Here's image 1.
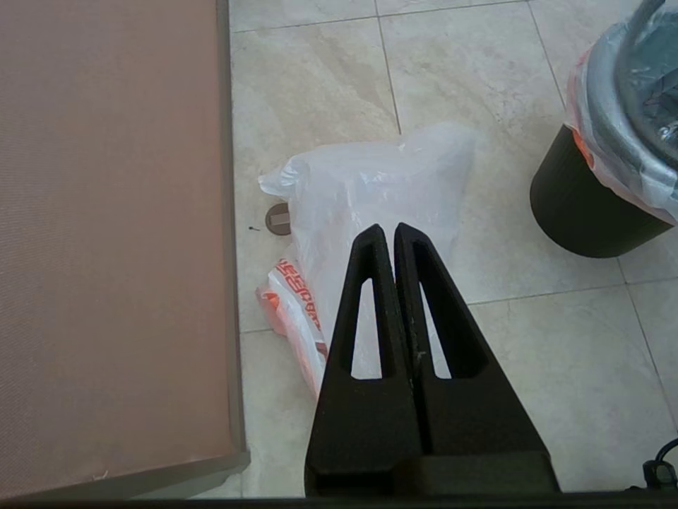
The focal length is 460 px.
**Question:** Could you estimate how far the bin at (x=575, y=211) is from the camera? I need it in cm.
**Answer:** Around 64.3 centimetres.

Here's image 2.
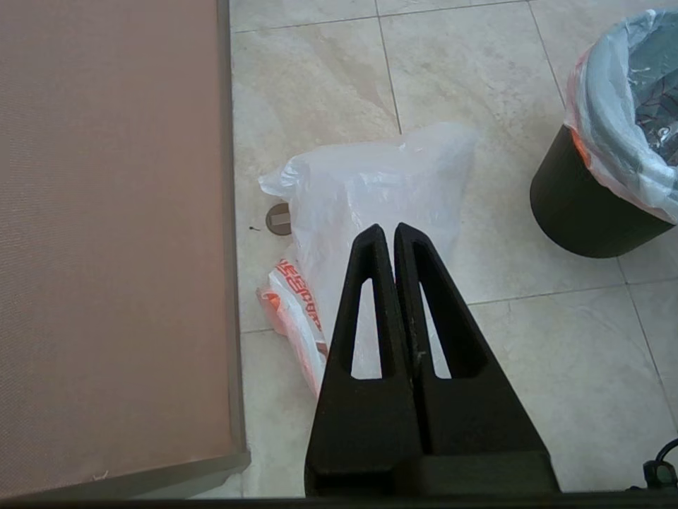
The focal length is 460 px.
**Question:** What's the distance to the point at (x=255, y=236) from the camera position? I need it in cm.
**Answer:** 75.1 centimetres, roughly.

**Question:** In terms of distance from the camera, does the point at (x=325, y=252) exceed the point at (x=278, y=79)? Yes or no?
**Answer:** no

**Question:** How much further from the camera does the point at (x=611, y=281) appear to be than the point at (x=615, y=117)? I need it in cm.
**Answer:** About 22.4 centimetres further away.

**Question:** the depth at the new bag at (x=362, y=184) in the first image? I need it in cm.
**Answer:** 59.6 centimetres, roughly.

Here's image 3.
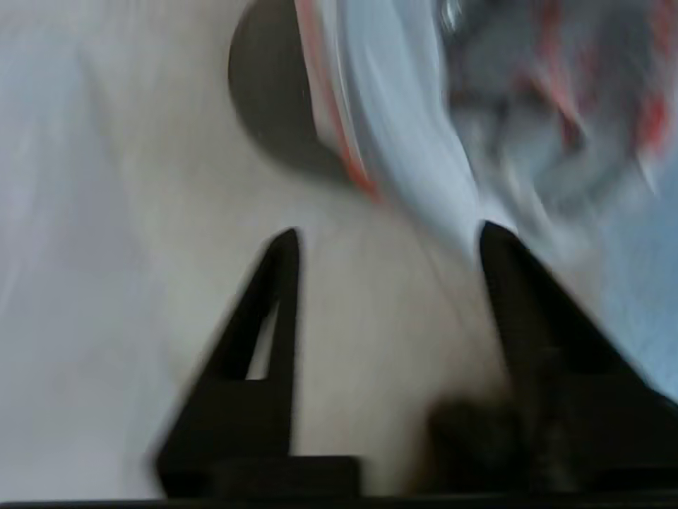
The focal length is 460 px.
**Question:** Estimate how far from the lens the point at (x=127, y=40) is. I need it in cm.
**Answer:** Maybe 42.9 centimetres.

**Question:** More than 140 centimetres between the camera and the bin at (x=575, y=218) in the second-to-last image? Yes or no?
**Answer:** no

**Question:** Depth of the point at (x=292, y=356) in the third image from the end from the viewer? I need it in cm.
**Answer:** It's roughly 68.3 centimetres from the lens.

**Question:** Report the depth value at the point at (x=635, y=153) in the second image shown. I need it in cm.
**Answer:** It's roughly 46.5 centimetres from the lens.

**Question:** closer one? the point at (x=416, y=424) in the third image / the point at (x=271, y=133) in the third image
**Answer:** The point at (x=271, y=133) in the third image is nearer.

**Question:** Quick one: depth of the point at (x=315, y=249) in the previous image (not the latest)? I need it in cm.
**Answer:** Roughly 60.8 centimetres.

